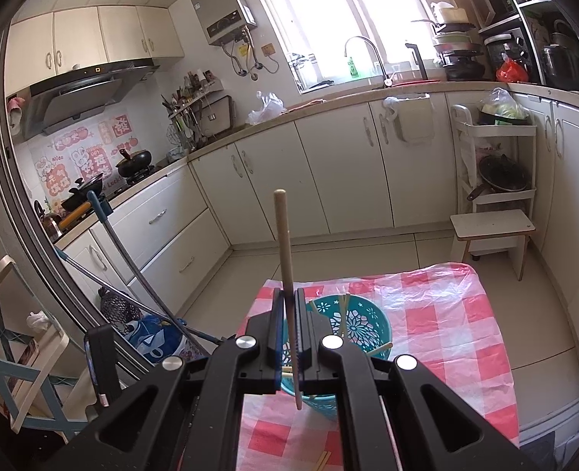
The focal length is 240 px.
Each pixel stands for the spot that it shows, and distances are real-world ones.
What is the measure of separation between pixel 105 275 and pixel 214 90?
1.465m

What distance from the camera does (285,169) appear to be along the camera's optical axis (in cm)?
122.3

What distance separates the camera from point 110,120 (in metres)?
1.257

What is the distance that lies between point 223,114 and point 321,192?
101.3 cm

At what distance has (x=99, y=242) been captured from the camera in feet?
2.685

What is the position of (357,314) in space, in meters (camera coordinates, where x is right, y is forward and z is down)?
(0.083, 0.267, 0.095)

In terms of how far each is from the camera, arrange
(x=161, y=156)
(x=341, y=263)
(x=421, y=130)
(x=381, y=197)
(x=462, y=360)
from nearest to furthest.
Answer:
(x=462, y=360) < (x=421, y=130) < (x=381, y=197) < (x=341, y=263) < (x=161, y=156)

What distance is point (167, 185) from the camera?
1223 millimetres

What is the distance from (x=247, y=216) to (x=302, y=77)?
1058mm

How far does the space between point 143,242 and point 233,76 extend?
52.67 inches

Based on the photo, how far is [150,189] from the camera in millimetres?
1109

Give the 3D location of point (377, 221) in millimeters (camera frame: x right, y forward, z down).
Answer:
(478, 1224, -78)

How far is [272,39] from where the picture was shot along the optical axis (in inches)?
48.52

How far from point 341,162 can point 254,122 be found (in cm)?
57.4

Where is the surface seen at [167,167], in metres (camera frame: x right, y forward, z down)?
(-0.714, 1.218, -0.399)

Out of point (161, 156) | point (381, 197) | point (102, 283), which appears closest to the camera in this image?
point (102, 283)

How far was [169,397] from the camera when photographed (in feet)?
0.160

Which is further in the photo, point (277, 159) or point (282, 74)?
point (282, 74)

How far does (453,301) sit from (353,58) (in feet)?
5.140

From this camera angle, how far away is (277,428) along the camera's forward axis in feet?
0.883

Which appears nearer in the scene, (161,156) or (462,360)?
(462,360)

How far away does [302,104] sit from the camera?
1.474m

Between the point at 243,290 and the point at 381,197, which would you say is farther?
the point at 243,290
